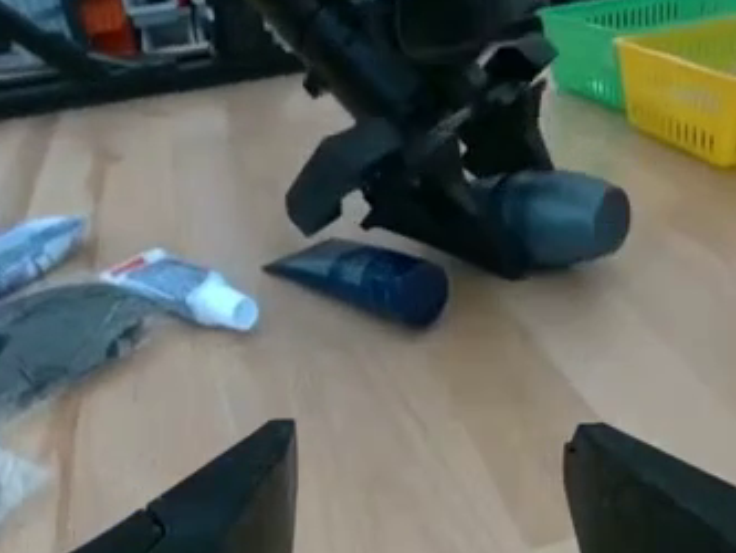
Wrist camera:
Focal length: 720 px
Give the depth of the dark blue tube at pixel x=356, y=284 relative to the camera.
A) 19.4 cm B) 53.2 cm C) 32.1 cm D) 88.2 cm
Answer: C)
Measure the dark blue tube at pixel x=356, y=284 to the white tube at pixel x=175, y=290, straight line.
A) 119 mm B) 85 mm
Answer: B)
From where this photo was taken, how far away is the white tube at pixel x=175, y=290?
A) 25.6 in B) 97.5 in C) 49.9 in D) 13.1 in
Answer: D)
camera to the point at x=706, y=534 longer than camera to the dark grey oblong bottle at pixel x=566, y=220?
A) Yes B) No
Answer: B)
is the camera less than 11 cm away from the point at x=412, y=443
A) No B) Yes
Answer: A)
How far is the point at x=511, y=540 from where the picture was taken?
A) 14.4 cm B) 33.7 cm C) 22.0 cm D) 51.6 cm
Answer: C)
